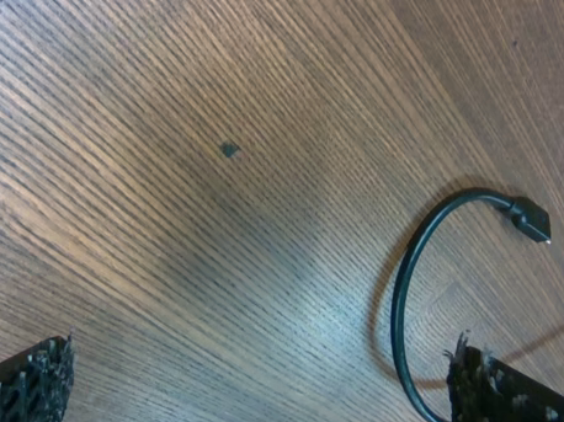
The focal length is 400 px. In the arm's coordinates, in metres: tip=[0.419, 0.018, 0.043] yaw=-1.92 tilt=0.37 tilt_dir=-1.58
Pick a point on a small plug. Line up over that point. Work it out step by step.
Small plug: pixel (530, 217)
Spot straight below the gripper: (211, 267)
Gap right in the image ≈ 0.149 m
Gap up in the image ≈ 0.006 m
Image right, in the arm's axes = (cos(yaw), sin(yaw)) = (cos(-1.92), sin(-1.92)) = (-0.342, -0.940)
Image up, in the arm's axes = (-sin(yaw), cos(yaw)) = (0.940, -0.342)
Move = gap right · image right + gap up · image up = 0.149 · (-0.342, -0.940) + 0.006 · (0.940, -0.342) = (-0.045, -0.142) m
New position = tip + move = (0.419, 0.018) + (-0.045, -0.142) = (0.374, -0.124) m
Length of the move = √((-0.045)² + (-0.142)²) = 0.149 m
Lined up before the move (within 0.02 m)? 0.149 ≥ 0.02, so no
